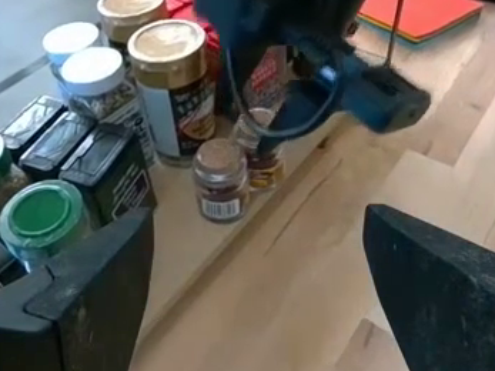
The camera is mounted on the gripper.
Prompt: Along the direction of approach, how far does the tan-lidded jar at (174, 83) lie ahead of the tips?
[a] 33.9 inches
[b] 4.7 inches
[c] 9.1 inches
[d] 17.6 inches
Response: c

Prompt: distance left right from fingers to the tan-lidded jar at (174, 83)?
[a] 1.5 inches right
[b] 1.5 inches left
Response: b

